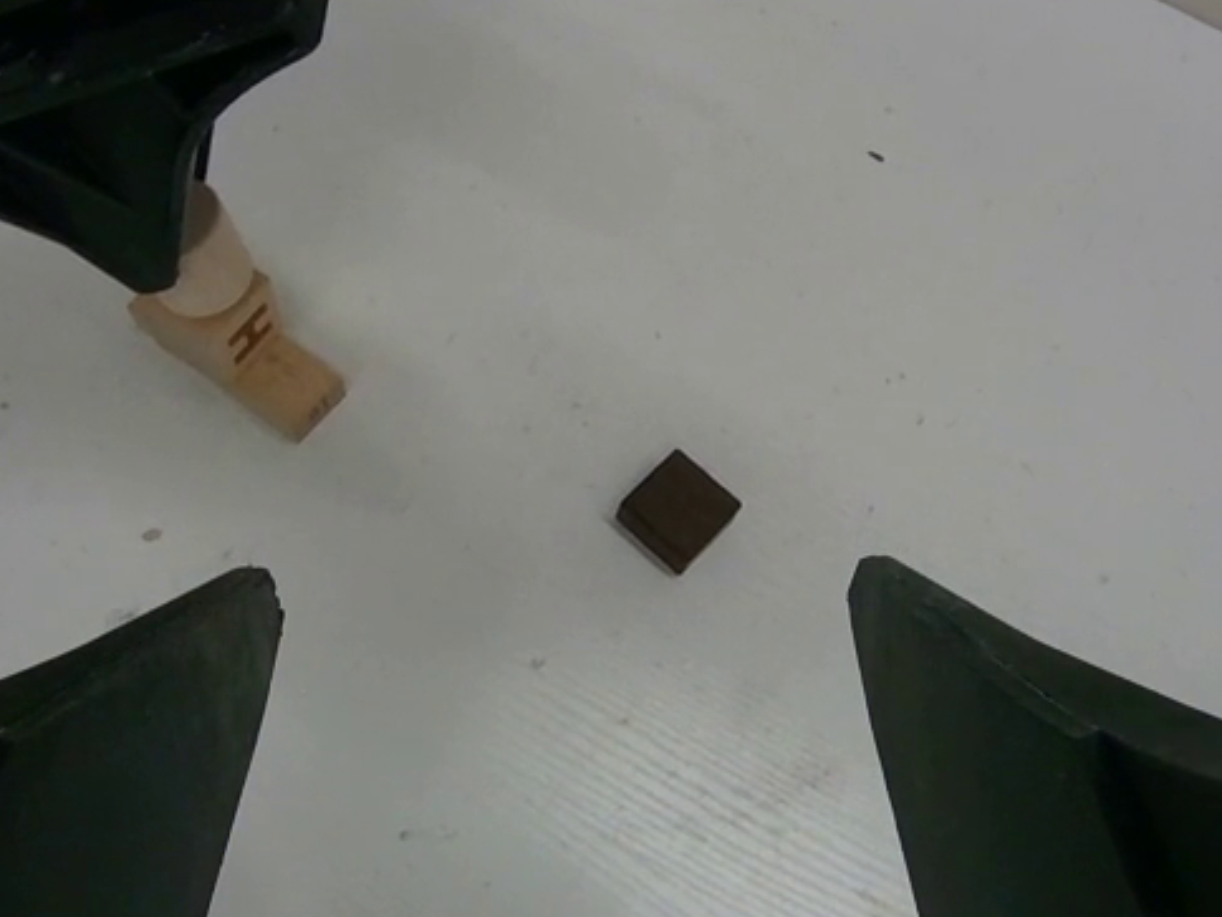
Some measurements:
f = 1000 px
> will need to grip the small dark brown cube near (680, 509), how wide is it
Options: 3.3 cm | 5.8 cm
3.3 cm
